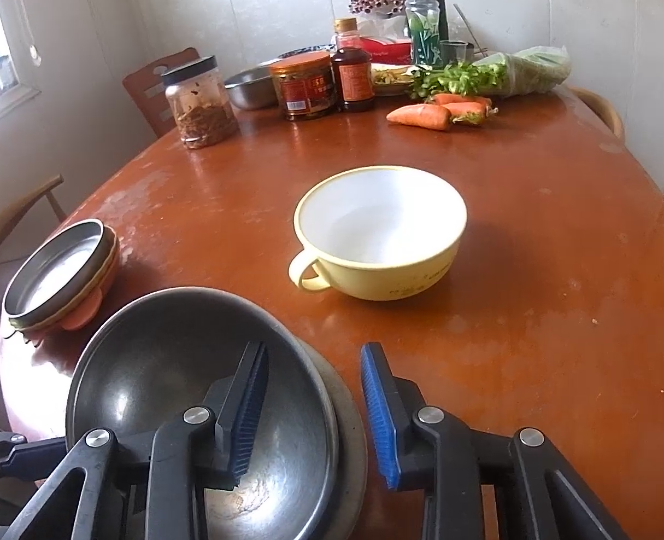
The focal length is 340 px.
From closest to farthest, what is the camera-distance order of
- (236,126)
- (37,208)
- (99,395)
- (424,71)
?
(99,395) → (424,71) → (236,126) → (37,208)

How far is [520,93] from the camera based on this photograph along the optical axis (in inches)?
18.89

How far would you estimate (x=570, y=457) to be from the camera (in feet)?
0.40

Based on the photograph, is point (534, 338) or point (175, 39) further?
point (175, 39)

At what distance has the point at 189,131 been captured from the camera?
46.9 centimetres

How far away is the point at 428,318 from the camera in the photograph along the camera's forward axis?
0.20 meters

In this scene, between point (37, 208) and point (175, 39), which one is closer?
point (37, 208)

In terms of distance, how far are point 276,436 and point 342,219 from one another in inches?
6.52

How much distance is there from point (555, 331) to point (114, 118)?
1.50 m

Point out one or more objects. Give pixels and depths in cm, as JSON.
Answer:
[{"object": "cream cup-shaped bowl", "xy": [378, 234], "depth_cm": 25.5}]

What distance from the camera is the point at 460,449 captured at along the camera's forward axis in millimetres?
65

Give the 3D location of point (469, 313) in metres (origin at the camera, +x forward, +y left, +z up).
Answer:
(0.202, -0.088, -0.028)

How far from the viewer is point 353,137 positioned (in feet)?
1.36

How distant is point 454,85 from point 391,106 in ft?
0.37

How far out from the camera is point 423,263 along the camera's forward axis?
176 millimetres

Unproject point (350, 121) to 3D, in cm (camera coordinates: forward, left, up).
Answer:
(46.0, -2.8, 21.7)

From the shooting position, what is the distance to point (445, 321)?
201 mm

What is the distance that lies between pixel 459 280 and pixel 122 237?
351 mm
